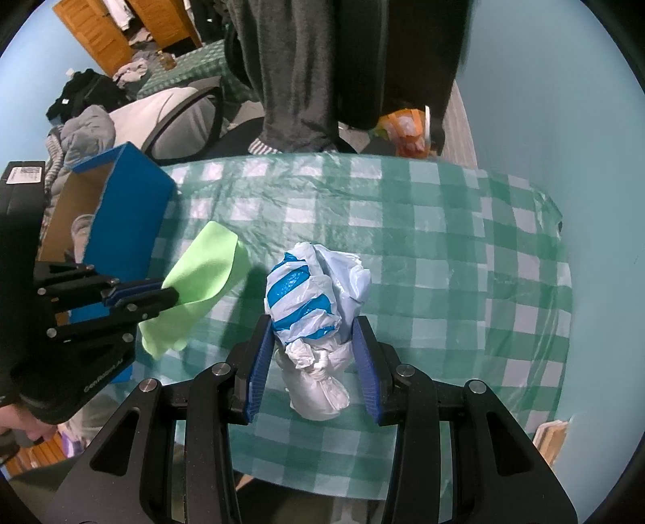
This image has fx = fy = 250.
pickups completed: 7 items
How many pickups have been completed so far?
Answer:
7 items
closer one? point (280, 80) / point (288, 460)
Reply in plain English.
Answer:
That would be point (288, 460).
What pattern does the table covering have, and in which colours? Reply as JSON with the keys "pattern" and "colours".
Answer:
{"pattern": "checked", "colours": ["green", "white"]}
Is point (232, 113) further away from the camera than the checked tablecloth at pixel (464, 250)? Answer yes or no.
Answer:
yes
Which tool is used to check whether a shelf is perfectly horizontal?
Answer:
A spirit level
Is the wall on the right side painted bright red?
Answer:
No, it's pale blue.
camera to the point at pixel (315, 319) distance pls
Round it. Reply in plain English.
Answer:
The camera is 11 centimetres from the point at pixel (315, 319).
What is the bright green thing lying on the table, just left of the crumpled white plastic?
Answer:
It is a piece of light green cloth or similar soft sheet.
